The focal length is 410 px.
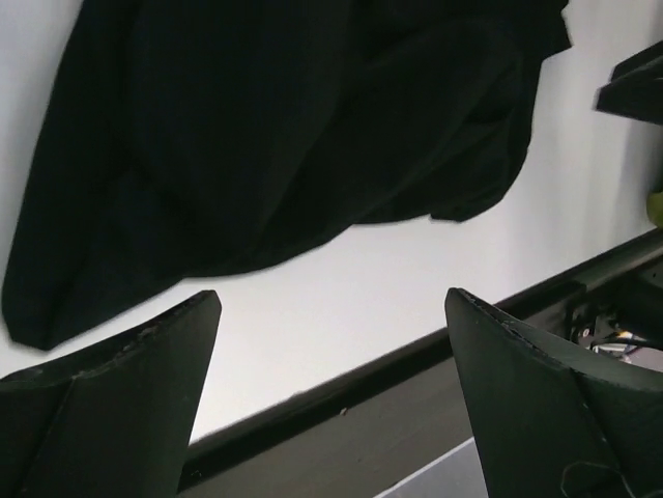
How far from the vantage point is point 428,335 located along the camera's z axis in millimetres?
364

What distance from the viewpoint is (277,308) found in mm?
285

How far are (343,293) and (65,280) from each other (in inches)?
6.93

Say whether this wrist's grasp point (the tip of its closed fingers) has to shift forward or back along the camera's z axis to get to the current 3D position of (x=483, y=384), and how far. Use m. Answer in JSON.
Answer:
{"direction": "back", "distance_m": 0.036}

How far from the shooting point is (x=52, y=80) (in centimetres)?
19.0

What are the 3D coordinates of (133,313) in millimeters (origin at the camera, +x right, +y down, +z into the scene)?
(-121, 37, 241)

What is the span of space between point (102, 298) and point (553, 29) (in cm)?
35.5

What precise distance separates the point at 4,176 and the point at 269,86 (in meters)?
0.136

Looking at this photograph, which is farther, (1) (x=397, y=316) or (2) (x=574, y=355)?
(1) (x=397, y=316)

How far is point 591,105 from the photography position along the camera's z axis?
36.2cm

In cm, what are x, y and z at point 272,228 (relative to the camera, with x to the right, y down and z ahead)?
(-3.5, -1.3, 22.8)

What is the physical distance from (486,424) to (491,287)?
28.8 centimetres

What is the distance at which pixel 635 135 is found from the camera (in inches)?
15.96

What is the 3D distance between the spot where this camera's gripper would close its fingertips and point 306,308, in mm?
149

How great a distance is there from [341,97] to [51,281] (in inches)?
7.21

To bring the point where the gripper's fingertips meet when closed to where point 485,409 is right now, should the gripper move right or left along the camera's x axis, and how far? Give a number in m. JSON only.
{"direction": "right", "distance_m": 0.044}

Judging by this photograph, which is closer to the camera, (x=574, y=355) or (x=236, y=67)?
(x=574, y=355)

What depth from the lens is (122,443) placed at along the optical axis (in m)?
0.083

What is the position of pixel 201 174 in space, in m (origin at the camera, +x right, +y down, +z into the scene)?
(-0.065, -0.038, 0.197)

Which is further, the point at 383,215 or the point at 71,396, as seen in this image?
the point at 383,215

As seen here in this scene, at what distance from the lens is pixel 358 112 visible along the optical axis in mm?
228

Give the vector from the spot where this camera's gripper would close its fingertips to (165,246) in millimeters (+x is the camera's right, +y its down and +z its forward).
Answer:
(-86, -21, 58)

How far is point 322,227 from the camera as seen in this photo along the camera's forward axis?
233 millimetres

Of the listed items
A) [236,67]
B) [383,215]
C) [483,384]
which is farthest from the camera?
[383,215]

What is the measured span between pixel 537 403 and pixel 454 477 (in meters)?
0.439

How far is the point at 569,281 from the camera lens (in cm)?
44.4

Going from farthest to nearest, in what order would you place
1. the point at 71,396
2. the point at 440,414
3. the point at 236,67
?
1. the point at 440,414
2. the point at 236,67
3. the point at 71,396
